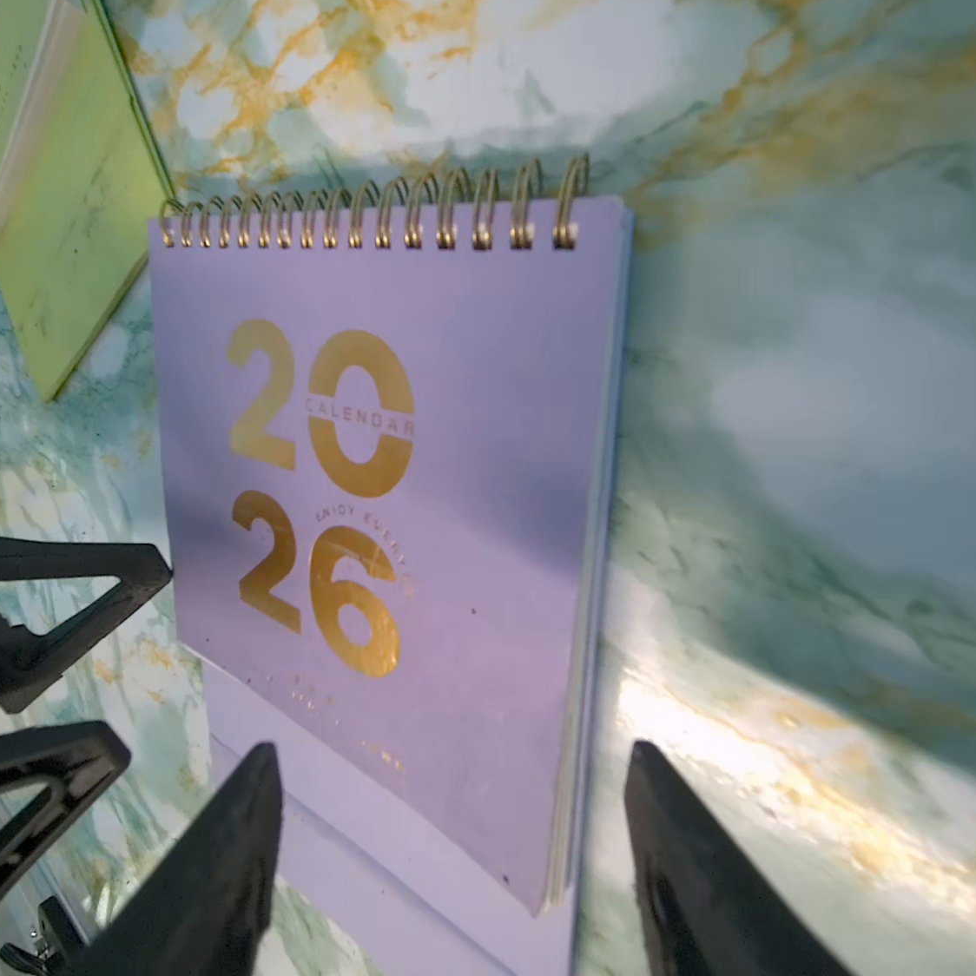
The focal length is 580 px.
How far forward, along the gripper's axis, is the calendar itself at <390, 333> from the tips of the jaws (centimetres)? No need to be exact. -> 6 centimetres.
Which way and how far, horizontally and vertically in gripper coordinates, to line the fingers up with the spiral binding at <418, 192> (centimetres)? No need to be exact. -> You'd move 1 centimetre left and 8 centimetres up.
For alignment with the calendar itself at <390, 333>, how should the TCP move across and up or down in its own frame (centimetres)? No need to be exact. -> 1 centimetre to the left and 5 centimetres up.
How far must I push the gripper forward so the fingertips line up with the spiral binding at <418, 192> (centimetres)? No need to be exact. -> 7 centimetres.
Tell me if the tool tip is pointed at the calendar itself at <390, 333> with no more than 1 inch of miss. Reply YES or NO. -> NO.
